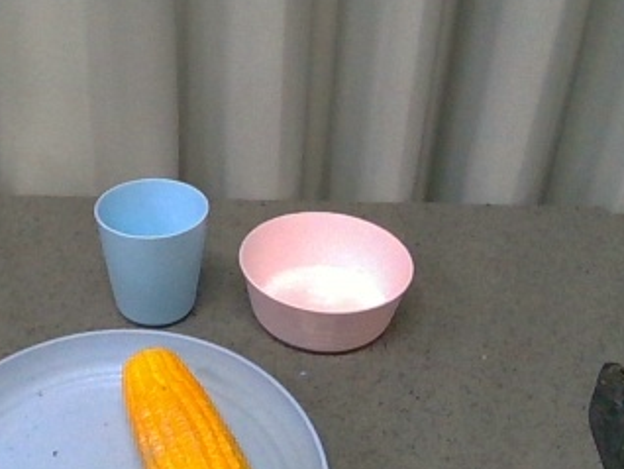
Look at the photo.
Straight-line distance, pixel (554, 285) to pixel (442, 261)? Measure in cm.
Pixel (554, 285) and pixel (442, 261) sit about 8.3 cm from each other.
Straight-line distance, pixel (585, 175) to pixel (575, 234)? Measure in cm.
Pixel (585, 175) and pixel (575, 234) sit about 8.2 cm from each other.
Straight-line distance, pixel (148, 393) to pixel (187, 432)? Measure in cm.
Pixel (148, 393) and pixel (187, 432) sit about 4.1 cm from each other.
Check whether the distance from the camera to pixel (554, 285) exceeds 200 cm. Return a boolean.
False
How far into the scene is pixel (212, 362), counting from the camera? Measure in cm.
Pixel (212, 362) is at a depth of 48.0 cm.
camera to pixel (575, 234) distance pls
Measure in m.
The camera sees pixel (575, 234) at a depth of 0.700 m.
